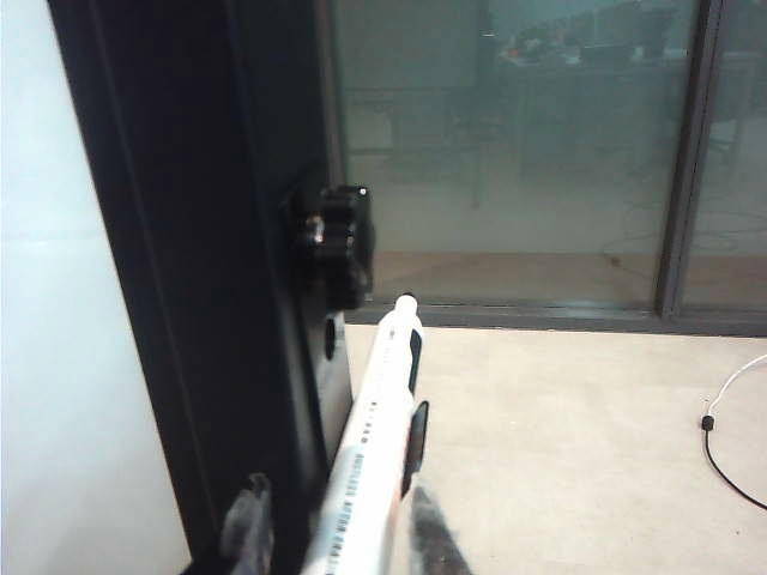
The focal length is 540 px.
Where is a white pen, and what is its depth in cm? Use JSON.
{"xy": [372, 443], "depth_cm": 11.0}
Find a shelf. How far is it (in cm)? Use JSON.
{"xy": [336, 238], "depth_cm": 9.1}
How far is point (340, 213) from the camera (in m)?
0.092
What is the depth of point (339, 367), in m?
0.121
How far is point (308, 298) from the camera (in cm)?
9.8
